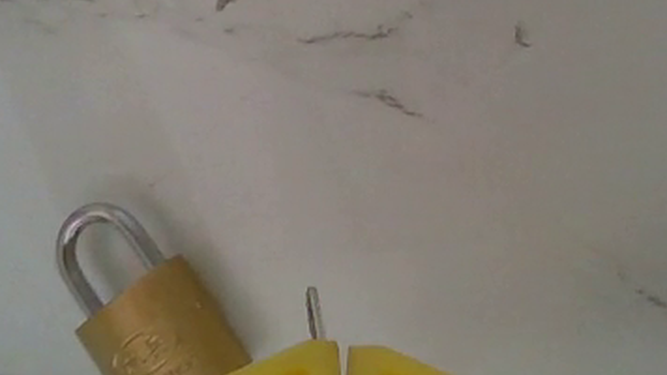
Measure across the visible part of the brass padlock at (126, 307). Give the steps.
True span ≈ 2.5 cm
Edges: (77, 336), (192, 269)
Span in the image = √((192 − 77)² + (336 − 269)²) = 133 px
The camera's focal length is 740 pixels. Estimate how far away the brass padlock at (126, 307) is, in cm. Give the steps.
Depth = focal length × true span ÷ span in the image = 740 × 2.5 ÷ 133 = 13.9 cm
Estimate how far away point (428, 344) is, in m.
0.126
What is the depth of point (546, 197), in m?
0.119
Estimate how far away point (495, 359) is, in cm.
12.3
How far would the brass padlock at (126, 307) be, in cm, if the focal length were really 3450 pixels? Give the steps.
Depth = focal length × true span ÷ span in the image = 3450 × 2.5 ÷ 133 = 64.8 cm
